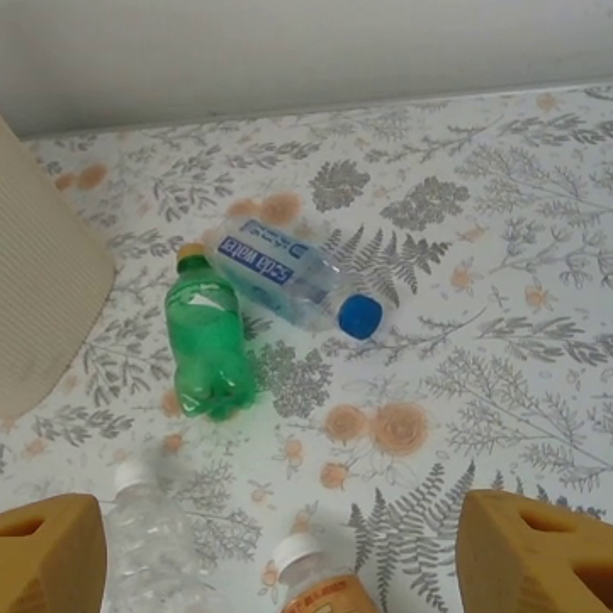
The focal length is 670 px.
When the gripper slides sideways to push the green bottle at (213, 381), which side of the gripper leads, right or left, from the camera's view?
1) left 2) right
1) left
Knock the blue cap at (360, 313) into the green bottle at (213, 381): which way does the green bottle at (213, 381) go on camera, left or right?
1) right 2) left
2) left
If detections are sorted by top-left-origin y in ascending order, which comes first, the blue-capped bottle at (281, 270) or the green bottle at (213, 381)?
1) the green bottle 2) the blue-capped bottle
2) the blue-capped bottle
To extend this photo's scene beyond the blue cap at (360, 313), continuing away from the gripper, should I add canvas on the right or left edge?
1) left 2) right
2) right
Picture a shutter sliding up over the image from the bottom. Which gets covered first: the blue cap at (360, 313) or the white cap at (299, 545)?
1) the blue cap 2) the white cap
2) the white cap
